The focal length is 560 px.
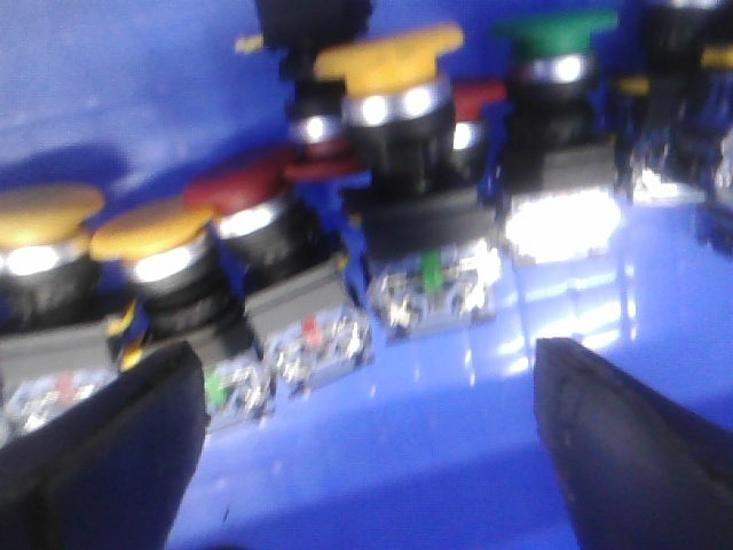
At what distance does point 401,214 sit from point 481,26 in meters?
0.079

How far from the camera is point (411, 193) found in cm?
15.4

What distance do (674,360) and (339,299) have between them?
0.142 meters

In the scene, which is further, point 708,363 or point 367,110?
point 708,363

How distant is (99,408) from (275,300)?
0.092m

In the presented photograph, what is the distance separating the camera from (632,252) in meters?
0.216

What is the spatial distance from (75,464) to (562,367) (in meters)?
0.079

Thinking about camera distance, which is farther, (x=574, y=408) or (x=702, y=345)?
(x=702, y=345)

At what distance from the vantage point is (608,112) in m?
0.194

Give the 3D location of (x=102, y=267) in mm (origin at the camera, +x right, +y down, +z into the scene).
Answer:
(-85, 5, 182)

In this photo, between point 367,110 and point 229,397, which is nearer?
point 367,110

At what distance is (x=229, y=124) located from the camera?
186mm

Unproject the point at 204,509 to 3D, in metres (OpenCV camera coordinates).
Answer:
(-0.064, 0.101, 0.224)

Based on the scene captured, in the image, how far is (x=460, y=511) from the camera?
0.747 feet

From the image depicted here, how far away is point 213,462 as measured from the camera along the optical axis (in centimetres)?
21.8

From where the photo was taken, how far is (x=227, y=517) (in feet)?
0.737

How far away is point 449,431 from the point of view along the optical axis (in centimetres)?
22.5

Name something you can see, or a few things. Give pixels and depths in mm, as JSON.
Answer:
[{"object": "yellow button", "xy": [389, 59], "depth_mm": 140}, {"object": "green button", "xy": [556, 28], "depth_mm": 160}, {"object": "dark red button", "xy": [242, 185], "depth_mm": 167}]
